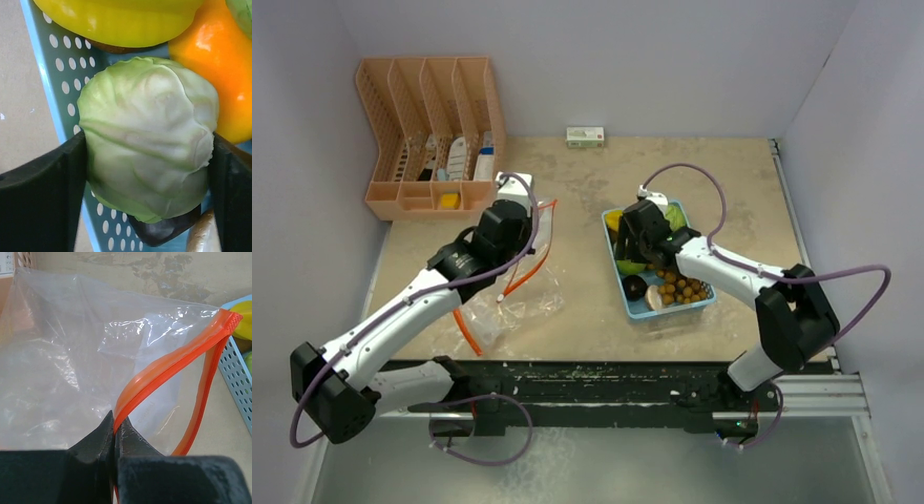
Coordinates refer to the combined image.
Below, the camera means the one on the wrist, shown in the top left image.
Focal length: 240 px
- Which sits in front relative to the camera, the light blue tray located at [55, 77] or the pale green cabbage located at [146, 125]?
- the pale green cabbage
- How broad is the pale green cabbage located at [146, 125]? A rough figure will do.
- 7 cm
